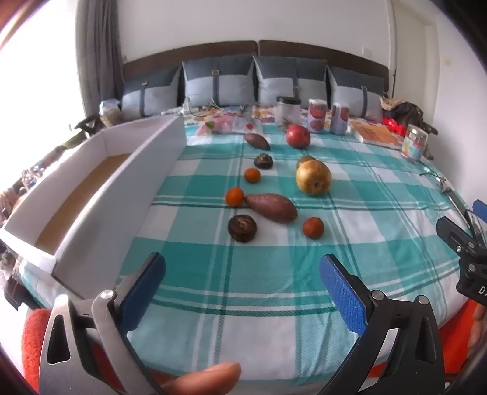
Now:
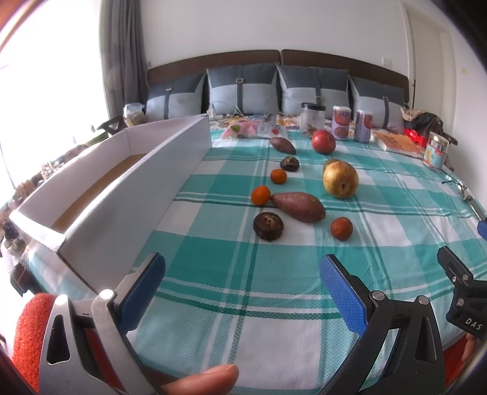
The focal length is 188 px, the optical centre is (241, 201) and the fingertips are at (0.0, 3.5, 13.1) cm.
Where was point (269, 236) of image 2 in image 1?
[243, 238]
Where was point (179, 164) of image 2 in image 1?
[155, 167]
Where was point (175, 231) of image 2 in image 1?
[155, 237]
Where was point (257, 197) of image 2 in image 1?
[231, 199]
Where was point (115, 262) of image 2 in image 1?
[102, 273]
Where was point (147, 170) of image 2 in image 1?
[127, 176]
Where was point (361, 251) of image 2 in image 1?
[333, 249]
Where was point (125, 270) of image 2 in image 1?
[112, 279]
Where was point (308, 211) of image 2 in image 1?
[280, 213]
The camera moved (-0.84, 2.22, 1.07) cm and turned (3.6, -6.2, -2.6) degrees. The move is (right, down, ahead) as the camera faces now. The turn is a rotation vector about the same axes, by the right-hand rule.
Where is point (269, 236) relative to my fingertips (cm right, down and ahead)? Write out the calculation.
Match in image 1: (243, 238)
Lens distortion: small
Corrected for the turn = (243, 238) rotated by (-3.6, 6.2, 2.6) degrees = (262, 251)
Shift in y = 251 - 236 = 15 px
Pixels from centre = 251 - 201 = 50 px
Depth = (focal length * move down - pixels from centre * move ahead) / shift = (188 * 2.22 - 50 * 1.07) / 15 = (417.36 - 53.5) / 15 = 363.86 / 15 = 24.3 cm
Right of the camera = (x - centre x) * depth / focal length = (269 - 241) * 24.3 / 188 = 3.6 cm
Down from the camera = (y - centre y) * depth / focal length = (236 - 201) * 24.3 / 188 = 4.5 cm
Offset = (right, down, depth) - fingertips = (3.6, 4.5, 24.3) - (0.0, 3.5, 13.1) = (3.6, 1.0, 11.2) cm
Between the fingers? no
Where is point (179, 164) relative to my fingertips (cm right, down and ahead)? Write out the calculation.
Match in image 1: (155, 167)
Lens distortion: too large to triangulate
Estimated depth ≈ 34.7 cm
Right of the camera ≈ -12.0 cm
Down from the camera ≈ -7.1 cm
Offset = (right, down, depth) - fingertips = (-12.0, -7.1, 34.7) - (0.0, 3.5, 13.1) = (-12.0, -10.6, 21.6) cm
Between the fingers? no
